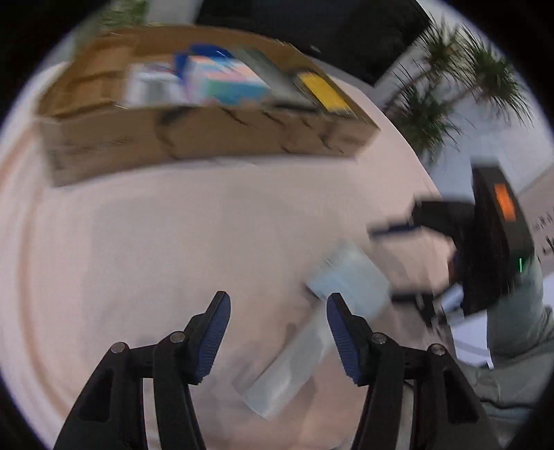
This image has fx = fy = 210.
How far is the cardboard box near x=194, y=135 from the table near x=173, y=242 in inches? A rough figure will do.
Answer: About 4 inches.
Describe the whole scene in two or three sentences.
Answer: Two black gripper fingers reach in from the bottom of the view over a light-coloured table, where a long pale object and another whitish item lie near them. Another black gripper with an orange mark comes in from the right, close to the whitish item. An open cardboard box holding assorted things sits at the far side of the table, and a spiky green plant is in the background.
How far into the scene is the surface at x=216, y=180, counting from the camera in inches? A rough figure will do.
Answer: About 8 inches.
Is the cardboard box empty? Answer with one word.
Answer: No
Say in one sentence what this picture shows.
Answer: A camera view past black gripper fingers shows a pale table with whitish items lying on it, an open cardboard box of assorted things, and another black gripper at the right.
